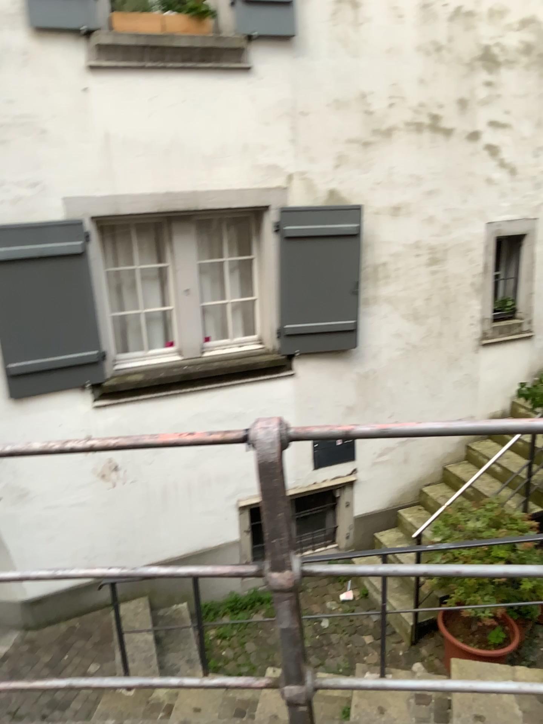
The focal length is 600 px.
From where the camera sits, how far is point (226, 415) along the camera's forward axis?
16.2 feet

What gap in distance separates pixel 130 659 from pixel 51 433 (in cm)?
172

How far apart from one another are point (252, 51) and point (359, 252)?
1.72 metres

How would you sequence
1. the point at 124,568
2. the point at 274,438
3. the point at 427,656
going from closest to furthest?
the point at 274,438
the point at 124,568
the point at 427,656

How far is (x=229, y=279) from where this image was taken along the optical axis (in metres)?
4.90

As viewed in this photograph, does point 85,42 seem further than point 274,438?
Yes

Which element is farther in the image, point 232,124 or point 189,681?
point 232,124

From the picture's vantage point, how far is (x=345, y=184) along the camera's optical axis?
16.0ft

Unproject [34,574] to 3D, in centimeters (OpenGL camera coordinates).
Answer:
(-59, -53, -149)

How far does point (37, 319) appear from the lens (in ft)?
13.7

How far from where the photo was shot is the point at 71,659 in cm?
444

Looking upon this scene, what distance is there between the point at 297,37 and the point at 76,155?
1850 millimetres

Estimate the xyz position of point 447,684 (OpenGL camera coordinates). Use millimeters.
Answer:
(427, -796, -1471)

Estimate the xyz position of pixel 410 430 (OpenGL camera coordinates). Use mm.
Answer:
(270, -137, -1177)

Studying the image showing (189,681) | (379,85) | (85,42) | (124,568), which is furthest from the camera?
(379,85)

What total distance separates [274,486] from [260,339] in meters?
3.82

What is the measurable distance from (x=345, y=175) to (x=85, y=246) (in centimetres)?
212

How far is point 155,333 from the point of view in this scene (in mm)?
4848

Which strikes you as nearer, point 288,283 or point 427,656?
point 427,656

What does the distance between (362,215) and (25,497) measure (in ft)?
11.3

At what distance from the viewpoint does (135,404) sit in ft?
15.3

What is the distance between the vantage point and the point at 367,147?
4.87m

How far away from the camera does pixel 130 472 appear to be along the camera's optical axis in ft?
15.3
